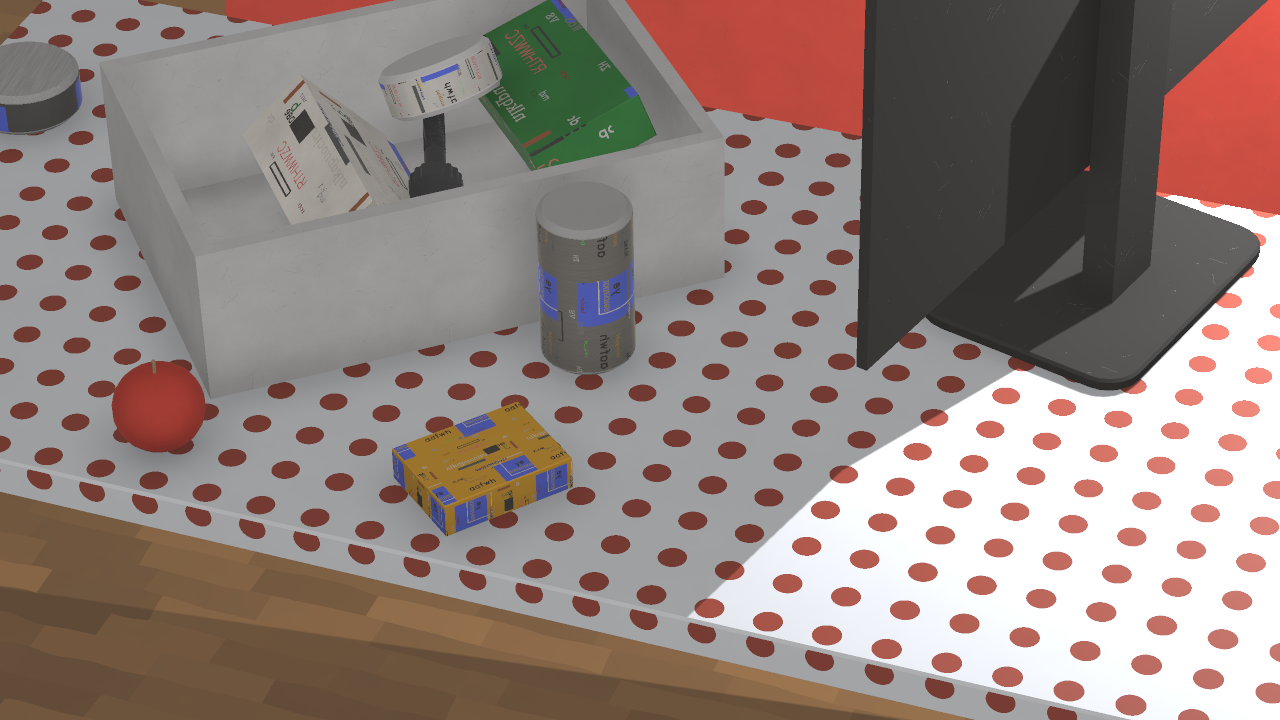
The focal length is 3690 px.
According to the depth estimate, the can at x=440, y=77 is 8.5 feet from the camera.
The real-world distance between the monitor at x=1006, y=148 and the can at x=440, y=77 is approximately 1.4 feet.
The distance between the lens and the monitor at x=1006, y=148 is 7.9 feet.
